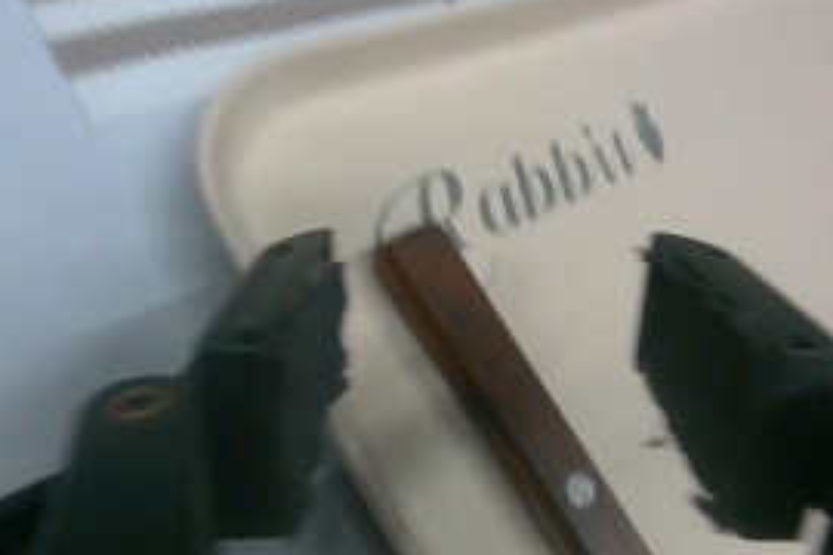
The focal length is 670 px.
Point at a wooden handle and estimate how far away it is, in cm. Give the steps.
Location: (430, 285)
Opposite edges: (501, 461), (563, 421)
Apparent size = √((563 − 501)² + (461 − 421)²) = 74 px
Physical size ≈ 1.5 cm
Distance from the camera = focal length × physical size / apparent size = 670 × 1.5 / 74 = 13.6 cm
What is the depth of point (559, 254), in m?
0.162
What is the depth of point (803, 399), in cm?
7.3
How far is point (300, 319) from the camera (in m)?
0.078
